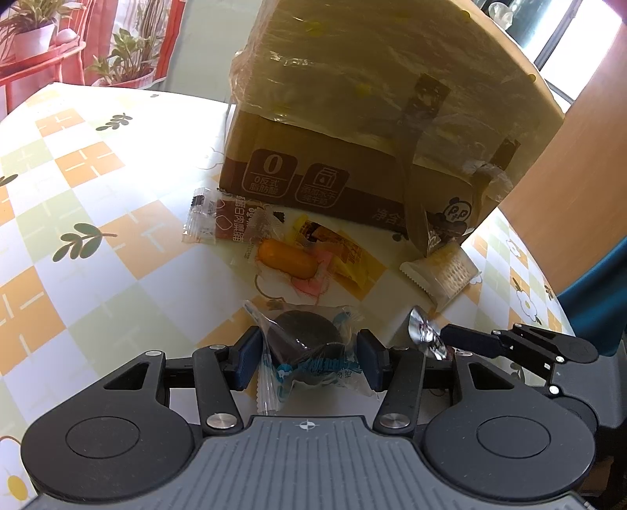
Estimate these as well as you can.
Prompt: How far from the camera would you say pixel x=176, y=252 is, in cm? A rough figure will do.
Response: 17

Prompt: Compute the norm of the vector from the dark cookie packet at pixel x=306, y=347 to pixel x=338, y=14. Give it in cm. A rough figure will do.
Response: 17

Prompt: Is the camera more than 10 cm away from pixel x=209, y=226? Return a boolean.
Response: True

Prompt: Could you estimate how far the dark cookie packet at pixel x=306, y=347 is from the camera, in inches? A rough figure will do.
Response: 5

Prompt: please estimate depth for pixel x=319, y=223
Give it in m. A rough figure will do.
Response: 0.24

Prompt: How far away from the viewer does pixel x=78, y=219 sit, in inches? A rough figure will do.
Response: 6

